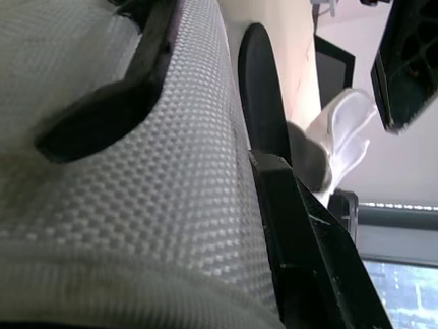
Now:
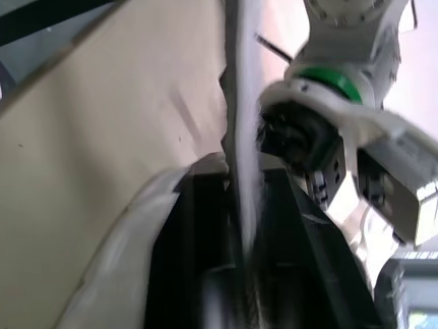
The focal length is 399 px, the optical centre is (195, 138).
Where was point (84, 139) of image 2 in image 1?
out of view
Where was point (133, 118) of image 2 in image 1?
out of view
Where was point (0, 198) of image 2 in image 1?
out of view
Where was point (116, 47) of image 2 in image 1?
out of view
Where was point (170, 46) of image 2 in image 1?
out of view
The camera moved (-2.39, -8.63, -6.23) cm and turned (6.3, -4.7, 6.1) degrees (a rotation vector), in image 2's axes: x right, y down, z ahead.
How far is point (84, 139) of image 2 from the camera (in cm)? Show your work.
In image 1: out of view, so can't triangulate
Estimated depth ~ 18.5 cm
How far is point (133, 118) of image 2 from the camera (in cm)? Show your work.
In image 1: out of view, so can't triangulate
Estimated depth ~ 22.0 cm
